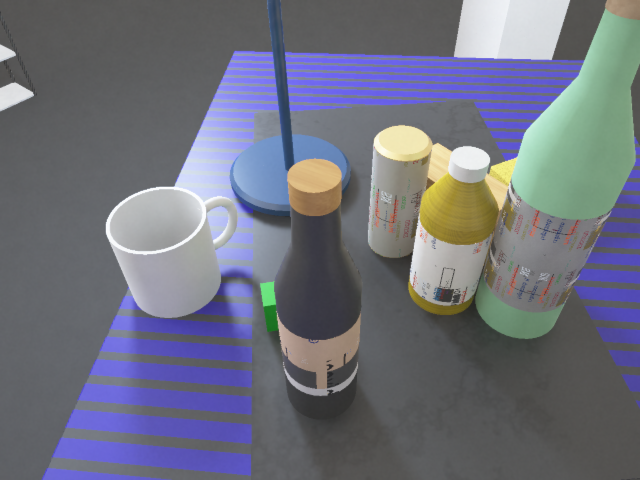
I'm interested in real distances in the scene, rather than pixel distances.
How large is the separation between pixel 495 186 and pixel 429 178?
0.064 metres

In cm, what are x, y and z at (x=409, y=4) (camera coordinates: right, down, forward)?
(45.1, -118.6, 268.0)

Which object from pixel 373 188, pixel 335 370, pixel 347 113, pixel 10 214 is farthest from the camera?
pixel 10 214

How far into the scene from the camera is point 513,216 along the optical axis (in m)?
0.415

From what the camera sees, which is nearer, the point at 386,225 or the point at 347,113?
the point at 386,225

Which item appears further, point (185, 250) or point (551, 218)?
point (185, 250)

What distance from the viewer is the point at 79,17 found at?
8.682 ft

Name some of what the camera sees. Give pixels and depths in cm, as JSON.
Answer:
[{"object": "bottle", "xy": [318, 296], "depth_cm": 33.2}]

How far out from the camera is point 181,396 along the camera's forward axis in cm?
45.5

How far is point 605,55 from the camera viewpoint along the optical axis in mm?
323

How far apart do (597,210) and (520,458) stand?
0.198m

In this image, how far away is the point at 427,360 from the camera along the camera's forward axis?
1.557 feet

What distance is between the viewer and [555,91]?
2.600 ft

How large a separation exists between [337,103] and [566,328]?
45.0cm

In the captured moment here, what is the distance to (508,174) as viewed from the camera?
0.597 metres

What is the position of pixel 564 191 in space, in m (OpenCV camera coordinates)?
(0.169, -0.034, 0.368)

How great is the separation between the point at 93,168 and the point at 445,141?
4.658 feet

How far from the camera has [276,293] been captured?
0.352m
